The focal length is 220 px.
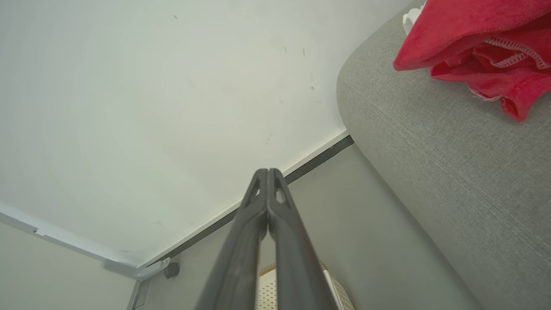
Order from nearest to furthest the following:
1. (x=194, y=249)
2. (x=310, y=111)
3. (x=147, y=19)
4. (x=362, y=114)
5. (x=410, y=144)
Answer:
(x=410, y=144) → (x=362, y=114) → (x=147, y=19) → (x=310, y=111) → (x=194, y=249)

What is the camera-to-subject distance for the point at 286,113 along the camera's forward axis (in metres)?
0.650

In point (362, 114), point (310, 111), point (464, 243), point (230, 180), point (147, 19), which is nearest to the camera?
point (464, 243)

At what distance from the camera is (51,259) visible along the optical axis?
749 mm

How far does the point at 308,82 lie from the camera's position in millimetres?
604

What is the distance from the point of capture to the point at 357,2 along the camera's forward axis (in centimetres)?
50.7

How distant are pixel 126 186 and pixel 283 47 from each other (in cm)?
68.1

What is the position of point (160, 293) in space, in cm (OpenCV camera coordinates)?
(-50.9, 60.9, 90.3)

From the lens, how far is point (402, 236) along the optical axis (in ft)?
1.584

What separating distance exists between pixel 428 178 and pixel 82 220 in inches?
43.97

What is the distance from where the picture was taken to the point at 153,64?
0.540m

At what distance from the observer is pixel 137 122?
2.030 feet

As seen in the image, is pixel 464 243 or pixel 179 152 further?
pixel 179 152

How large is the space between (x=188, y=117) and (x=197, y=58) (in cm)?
16.3

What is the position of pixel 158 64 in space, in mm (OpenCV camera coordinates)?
(-286, -222, 540)

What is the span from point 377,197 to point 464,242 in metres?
0.396

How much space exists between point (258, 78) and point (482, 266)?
55.4cm

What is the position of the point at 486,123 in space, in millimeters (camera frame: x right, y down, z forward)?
(182, -27, 184)

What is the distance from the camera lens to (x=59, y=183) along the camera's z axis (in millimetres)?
707

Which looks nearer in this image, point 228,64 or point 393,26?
point 393,26

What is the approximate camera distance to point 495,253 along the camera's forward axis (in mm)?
163

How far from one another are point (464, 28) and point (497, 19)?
0.063ft

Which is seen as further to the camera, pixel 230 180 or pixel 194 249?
pixel 194 249
